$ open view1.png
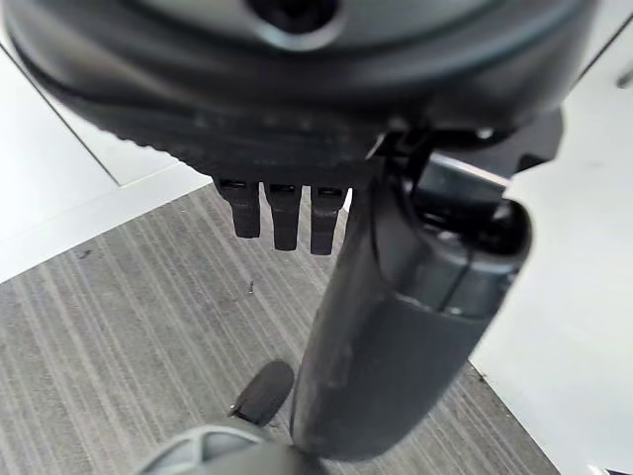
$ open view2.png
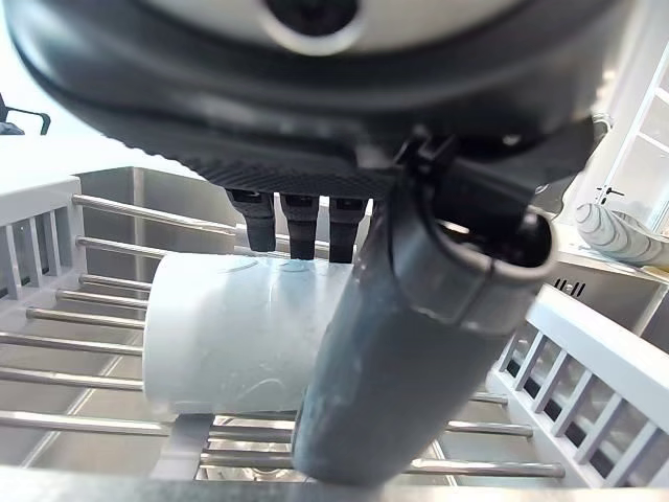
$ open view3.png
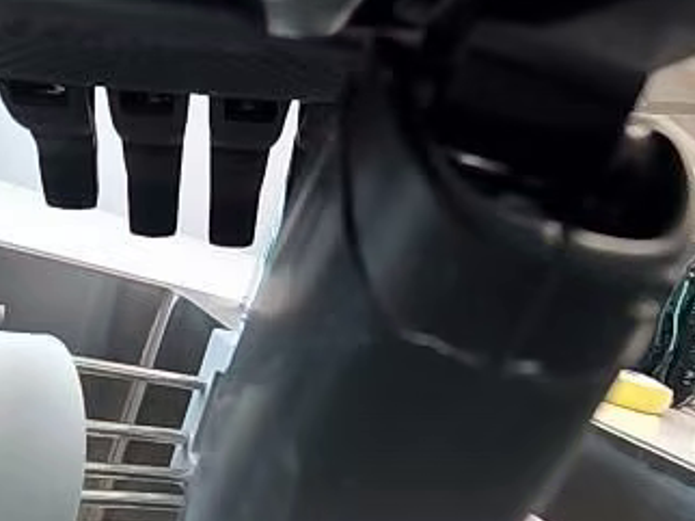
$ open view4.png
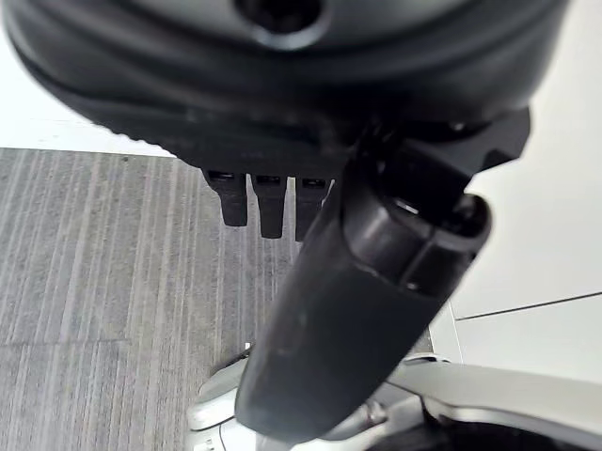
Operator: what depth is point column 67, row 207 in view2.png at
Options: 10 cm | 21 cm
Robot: 21 cm
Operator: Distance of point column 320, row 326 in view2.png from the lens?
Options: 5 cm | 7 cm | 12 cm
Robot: 12 cm
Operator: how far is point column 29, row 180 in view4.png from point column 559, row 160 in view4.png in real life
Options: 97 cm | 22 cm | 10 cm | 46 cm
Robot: 97 cm
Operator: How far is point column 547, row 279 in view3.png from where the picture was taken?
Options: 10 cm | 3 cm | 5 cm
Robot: 5 cm
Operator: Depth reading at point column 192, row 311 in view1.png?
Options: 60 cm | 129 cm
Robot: 60 cm
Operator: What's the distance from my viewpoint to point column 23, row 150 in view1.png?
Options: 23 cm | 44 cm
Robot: 44 cm
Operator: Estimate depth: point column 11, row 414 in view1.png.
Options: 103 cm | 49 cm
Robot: 49 cm
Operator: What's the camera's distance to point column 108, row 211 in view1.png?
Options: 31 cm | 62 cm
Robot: 62 cm
